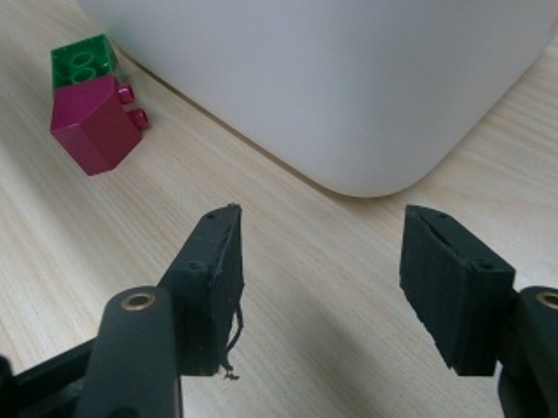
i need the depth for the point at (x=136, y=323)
Its depth is about 6.3 centimeters.
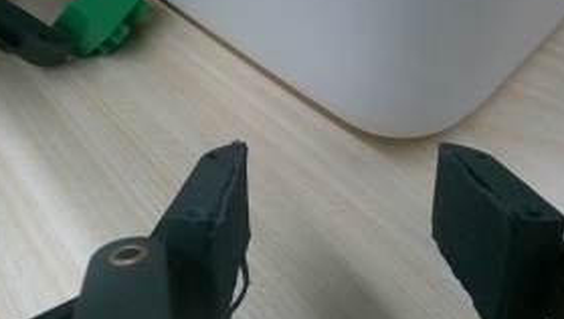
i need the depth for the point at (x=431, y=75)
Its depth is about 11.6 centimeters.
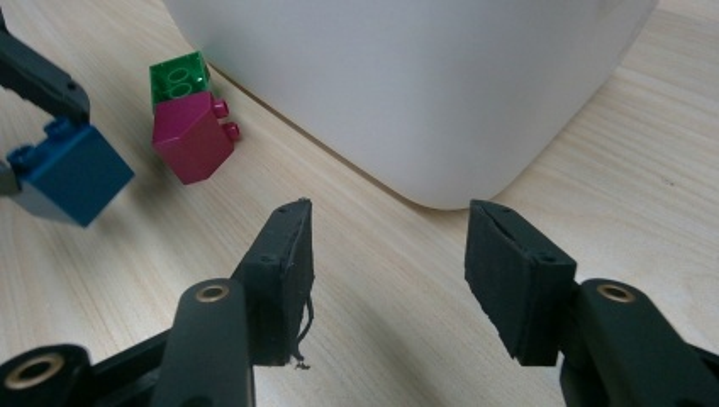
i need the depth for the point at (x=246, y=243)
Its depth is about 17.2 centimeters.
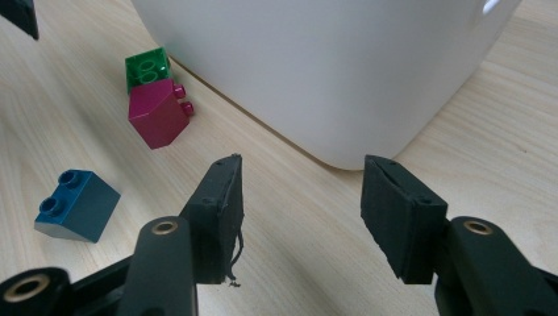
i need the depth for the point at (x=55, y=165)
Its depth is about 20.2 centimeters.
